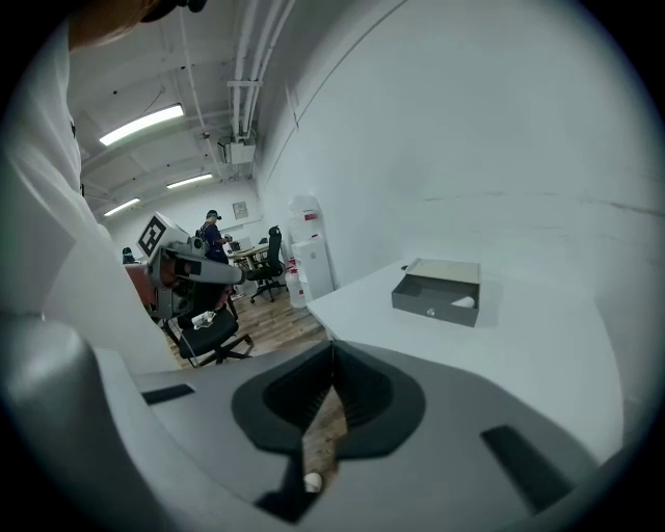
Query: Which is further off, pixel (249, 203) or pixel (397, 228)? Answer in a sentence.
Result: It's pixel (249, 203).
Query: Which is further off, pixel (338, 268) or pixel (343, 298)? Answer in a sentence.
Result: It's pixel (338, 268).
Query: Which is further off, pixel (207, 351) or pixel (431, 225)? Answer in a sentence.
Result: It's pixel (207, 351).
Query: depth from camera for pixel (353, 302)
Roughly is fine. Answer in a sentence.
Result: It's about 52 centimeters away.
